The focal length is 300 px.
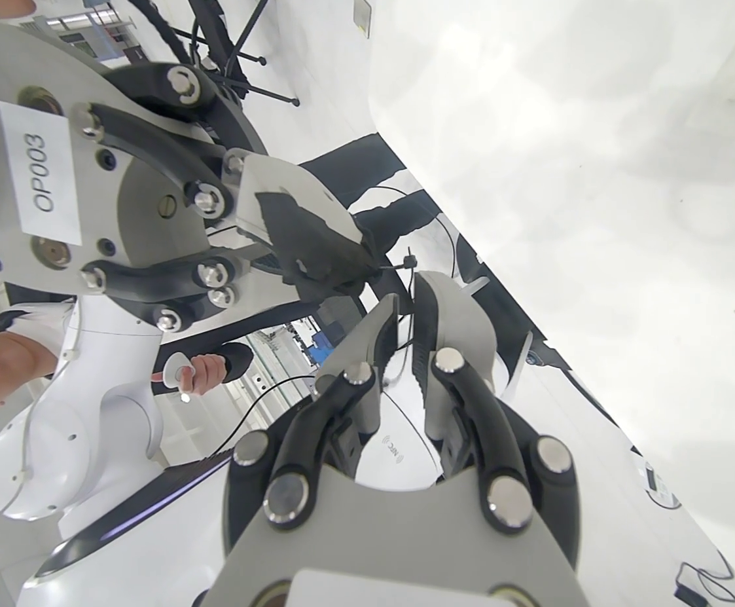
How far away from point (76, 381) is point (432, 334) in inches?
18.75

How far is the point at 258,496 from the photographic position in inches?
2.75

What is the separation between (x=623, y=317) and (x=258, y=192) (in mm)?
352

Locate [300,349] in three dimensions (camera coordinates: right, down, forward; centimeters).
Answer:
(-81.4, 58.2, 387.5)

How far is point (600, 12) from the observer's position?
0.172 meters

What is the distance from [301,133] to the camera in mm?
2575

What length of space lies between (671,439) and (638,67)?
372mm

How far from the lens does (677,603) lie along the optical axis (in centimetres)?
156.1

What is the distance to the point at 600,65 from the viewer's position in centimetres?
18.6

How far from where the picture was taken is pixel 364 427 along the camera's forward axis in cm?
8.7

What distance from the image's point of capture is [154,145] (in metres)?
0.087

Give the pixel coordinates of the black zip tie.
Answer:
(397, 264)

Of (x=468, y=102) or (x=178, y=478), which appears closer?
(x=468, y=102)

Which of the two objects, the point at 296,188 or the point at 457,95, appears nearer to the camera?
the point at 296,188

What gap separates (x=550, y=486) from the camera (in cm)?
6.1

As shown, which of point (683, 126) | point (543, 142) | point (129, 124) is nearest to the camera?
point (129, 124)

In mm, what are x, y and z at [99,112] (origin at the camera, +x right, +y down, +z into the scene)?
(-72, -52, 86)

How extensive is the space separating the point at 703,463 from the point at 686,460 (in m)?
0.016
